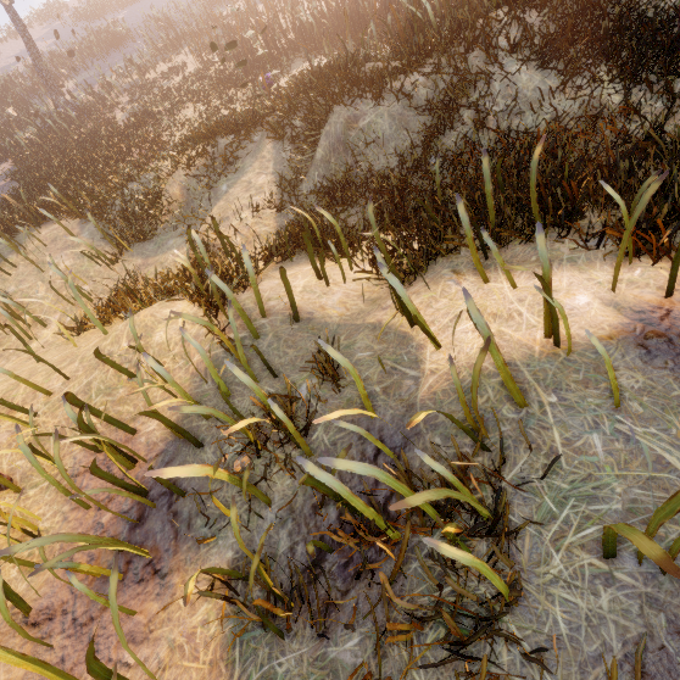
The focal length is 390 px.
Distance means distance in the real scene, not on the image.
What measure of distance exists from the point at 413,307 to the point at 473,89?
16.6 ft

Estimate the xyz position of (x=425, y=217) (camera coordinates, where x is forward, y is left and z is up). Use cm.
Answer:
(482, -109, 155)

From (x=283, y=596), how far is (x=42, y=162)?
1774cm

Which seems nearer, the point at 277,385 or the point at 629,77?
the point at 277,385

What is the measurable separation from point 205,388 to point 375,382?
2.01 meters

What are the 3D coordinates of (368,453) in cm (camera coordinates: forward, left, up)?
(316, -23, -90)

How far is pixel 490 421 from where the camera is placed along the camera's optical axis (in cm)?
277

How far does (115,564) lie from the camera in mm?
2271

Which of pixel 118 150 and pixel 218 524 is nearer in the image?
pixel 218 524

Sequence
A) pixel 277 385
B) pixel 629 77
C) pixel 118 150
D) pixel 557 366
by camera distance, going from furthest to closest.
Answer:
pixel 118 150 > pixel 629 77 > pixel 277 385 > pixel 557 366

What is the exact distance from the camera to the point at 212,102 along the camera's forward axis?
13.9 m

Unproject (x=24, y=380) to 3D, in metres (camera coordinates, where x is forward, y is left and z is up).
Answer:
(4.85, 3.79, -0.48)

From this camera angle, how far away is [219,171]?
8.98 metres

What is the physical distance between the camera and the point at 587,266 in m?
3.35

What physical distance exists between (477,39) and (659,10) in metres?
2.58

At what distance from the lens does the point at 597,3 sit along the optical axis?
5.70 metres

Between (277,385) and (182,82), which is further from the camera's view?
(182,82)

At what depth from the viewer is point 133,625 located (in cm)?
299

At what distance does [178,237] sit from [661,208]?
857 centimetres

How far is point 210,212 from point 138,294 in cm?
271

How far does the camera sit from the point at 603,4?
19.4ft

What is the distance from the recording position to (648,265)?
123 inches

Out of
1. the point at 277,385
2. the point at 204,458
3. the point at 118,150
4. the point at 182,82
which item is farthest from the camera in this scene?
the point at 182,82
